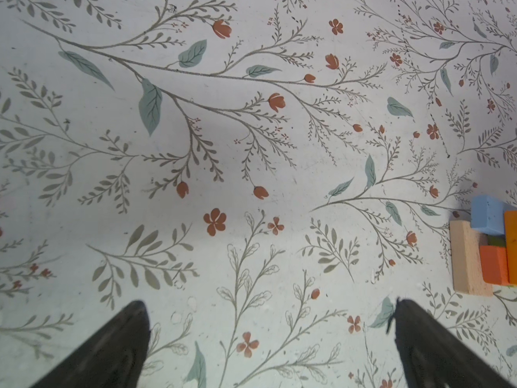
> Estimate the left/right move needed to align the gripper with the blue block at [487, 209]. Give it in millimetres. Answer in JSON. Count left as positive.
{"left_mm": -192}
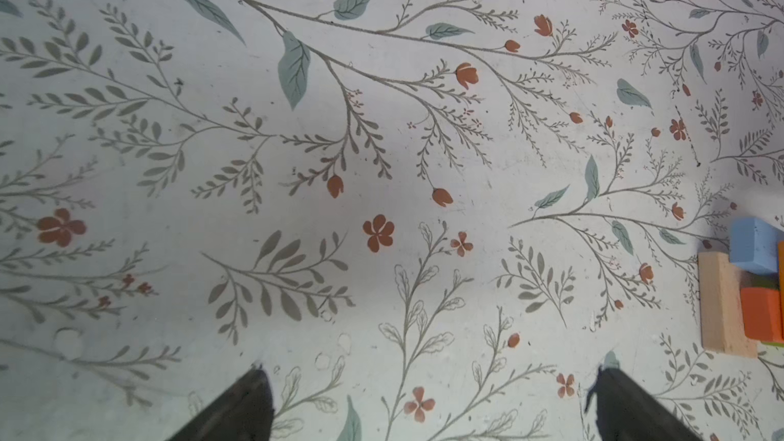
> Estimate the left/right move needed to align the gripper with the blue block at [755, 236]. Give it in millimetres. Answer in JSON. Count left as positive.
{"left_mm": -205}
